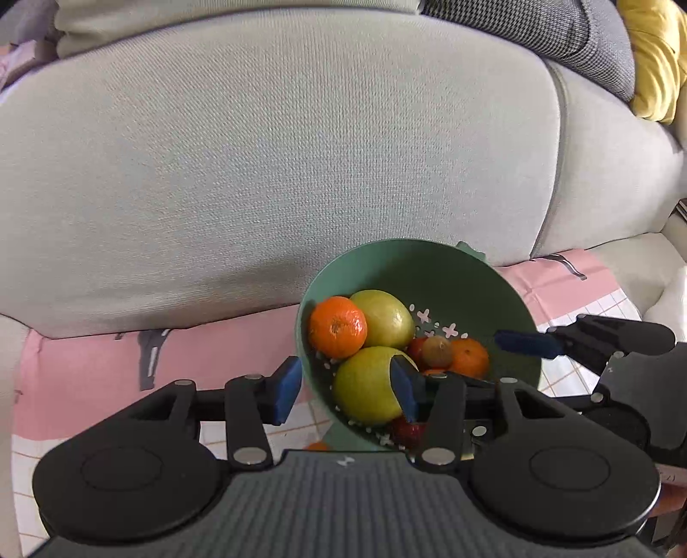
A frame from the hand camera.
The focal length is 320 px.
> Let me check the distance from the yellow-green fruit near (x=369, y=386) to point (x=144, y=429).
17 centimetres
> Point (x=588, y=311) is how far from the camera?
35 centimetres
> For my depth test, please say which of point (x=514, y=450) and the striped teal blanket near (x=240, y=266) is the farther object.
I can't find the striped teal blanket in this picture.
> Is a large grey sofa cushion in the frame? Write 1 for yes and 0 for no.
1
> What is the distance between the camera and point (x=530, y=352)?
19 centimetres
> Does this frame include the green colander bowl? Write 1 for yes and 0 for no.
1
